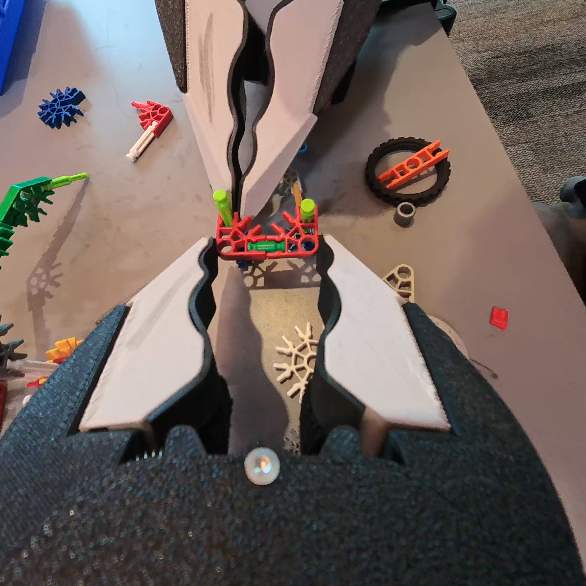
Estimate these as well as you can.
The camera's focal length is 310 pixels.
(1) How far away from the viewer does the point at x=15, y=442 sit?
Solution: Around 0.057 metres
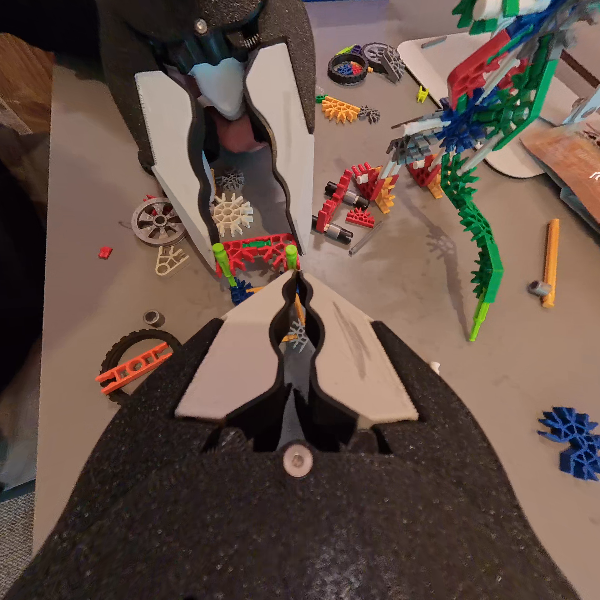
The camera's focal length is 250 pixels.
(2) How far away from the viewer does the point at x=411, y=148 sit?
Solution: Around 0.159 metres
